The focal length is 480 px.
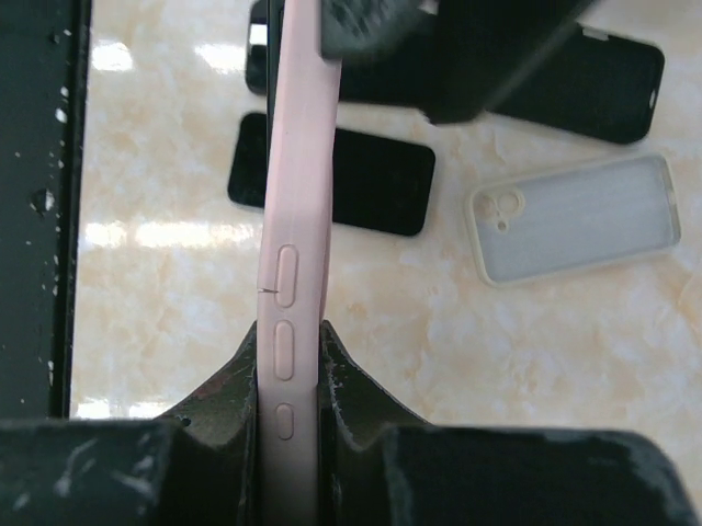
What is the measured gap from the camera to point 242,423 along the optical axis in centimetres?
7.3

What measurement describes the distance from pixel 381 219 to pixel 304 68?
0.262 m

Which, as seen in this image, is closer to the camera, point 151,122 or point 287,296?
point 287,296

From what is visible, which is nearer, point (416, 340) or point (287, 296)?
point (287, 296)

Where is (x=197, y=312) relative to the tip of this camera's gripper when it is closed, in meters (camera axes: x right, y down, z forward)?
(-0.096, 0.015, 0.194)

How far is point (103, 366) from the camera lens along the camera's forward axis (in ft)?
1.096

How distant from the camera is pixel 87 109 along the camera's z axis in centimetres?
33.8

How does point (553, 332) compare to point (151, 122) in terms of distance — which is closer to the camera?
point (151, 122)

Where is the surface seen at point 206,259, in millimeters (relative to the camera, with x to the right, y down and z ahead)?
(-107, -3, 343)

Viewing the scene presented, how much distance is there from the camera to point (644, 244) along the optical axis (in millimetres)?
372

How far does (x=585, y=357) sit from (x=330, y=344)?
310mm

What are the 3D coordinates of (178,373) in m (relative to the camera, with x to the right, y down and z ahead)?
(-0.128, 0.081, 0.339)

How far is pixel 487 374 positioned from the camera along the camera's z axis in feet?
1.181

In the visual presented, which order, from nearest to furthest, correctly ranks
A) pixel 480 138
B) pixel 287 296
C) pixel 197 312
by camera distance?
pixel 287 296, pixel 197 312, pixel 480 138

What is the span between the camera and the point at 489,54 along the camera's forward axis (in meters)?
0.113

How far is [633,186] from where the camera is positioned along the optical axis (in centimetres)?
37.2

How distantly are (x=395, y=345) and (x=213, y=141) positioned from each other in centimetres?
20.3

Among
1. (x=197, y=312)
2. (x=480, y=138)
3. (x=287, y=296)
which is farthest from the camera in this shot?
(x=480, y=138)

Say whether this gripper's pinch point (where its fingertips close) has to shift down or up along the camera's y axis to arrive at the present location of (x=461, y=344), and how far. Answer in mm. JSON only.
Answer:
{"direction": "down", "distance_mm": 39}

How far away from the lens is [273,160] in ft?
0.292

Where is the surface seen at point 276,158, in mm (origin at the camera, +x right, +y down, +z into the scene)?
(-14, -20, 89)

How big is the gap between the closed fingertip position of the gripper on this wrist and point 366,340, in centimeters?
20.9

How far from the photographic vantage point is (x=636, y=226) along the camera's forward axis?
37.1 cm

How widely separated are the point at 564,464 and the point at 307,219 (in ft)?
0.209

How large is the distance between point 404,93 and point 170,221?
197 mm

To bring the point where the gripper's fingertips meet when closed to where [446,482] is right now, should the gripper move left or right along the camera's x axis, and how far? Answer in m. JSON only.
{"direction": "right", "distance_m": 0.024}

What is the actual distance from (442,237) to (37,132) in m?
0.311
